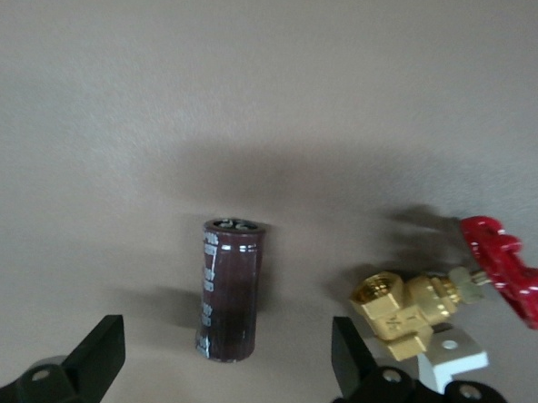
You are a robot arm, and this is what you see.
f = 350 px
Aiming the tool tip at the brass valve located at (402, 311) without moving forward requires 8.0 cm to the right and 1.3 cm up.
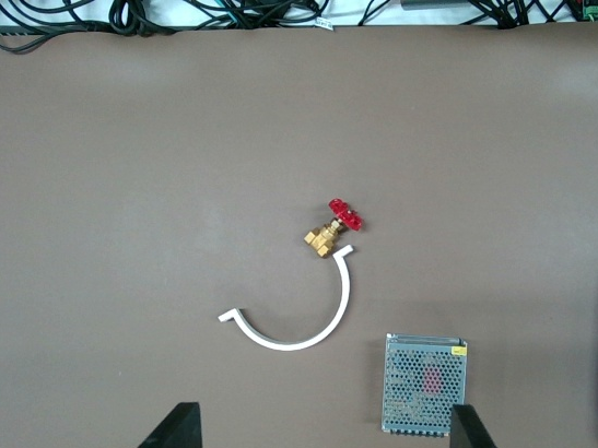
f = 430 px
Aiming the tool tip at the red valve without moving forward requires 0.3 cm to the right and 9.4 cm up.
